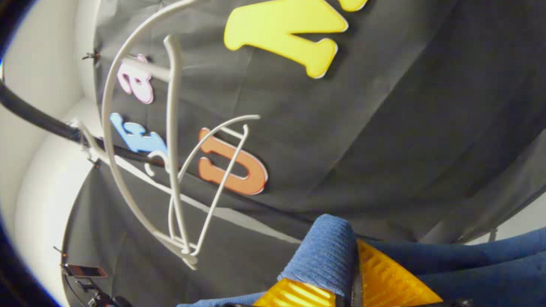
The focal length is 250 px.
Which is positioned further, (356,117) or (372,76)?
(356,117)

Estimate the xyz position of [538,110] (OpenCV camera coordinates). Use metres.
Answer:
(0.850, -0.165, 0.410)

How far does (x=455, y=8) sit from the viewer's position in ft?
1.070

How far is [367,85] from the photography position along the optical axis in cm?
53.2

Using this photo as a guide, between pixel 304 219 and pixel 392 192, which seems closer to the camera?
pixel 392 192

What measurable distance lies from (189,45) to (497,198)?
1.361 meters

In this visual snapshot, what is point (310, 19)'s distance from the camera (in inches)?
17.77

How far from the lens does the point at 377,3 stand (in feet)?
1.263

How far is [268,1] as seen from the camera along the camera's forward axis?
44.9 centimetres

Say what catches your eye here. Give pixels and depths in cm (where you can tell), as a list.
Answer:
- black rail [32, 117]
- blue cloth [321, 255]: 11.2 cm

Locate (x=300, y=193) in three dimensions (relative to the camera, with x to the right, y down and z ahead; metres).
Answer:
(0.096, 0.166, 0.859)

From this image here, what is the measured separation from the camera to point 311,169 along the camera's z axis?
0.760 meters

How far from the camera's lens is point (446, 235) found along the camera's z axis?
0.963m

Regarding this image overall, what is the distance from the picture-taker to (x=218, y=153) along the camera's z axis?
33.25 inches

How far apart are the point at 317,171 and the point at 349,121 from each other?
0.229 metres

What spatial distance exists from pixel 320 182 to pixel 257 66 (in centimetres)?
46.6

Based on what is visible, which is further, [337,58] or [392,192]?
[392,192]

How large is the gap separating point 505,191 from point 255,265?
1139 millimetres
